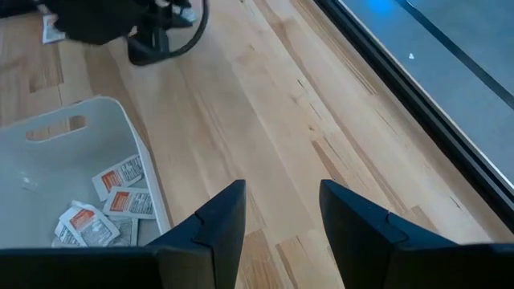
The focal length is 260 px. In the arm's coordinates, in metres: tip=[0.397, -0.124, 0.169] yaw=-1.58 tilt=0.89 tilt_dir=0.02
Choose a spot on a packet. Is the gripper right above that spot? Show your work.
Packet: at (122, 175)
Going straight down, the gripper lands at: (279, 251)
Offset right in the image ≈ -0.174 m
Offset up in the image ≈ 0.076 m
Image right, in the arm's axes = (cos(yaw), sin(yaw)) = (cos(-1.58), sin(-1.58)) = (-0.009, -1.000)
Image up, in the arm's axes = (-sin(yaw), cos(yaw)) = (1.000, -0.009)
Move = offset right × image right + offset up × image up = -0.174 × (-0.009, -1.000) + 0.076 × (1.000, -0.009) = (0.078, 0.173) m
Target = tip + move = (0.397, -0.124) + (0.078, 0.173) = (0.475, 0.049) m
Length of the move = √(0.078² + 0.173²) = 0.190 m
Lined up (within 0.02 m)? 0.190 ≥ 0.02, so no
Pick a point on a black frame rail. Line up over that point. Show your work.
Black frame rail: at (493, 189)
Going straight down, the gripper lands at: (279, 251)
Offset right in the image ≈ 0.230 m
Offset up in the image ≈ 0.058 m
Image right, in the arm's axes = (cos(yaw), sin(yaw)) = (cos(-1.58), sin(-1.58)) = (-0.009, -1.000)
Image up, in the arm's axes = (-sin(yaw), cos(yaw)) = (1.000, -0.009)
Move = offset right × image right + offset up × image up = 0.230 × (-0.009, -1.000) + 0.058 × (1.000, -0.009) = (0.056, -0.231) m
Target = tip + move = (0.397, -0.124) + (0.056, -0.231) = (0.453, -0.355) m
Length of the move = √(0.056² + (-0.231)²) = 0.238 m
Lined up to begin with (within 0.02 m)? 0.238 ≥ 0.02, so no
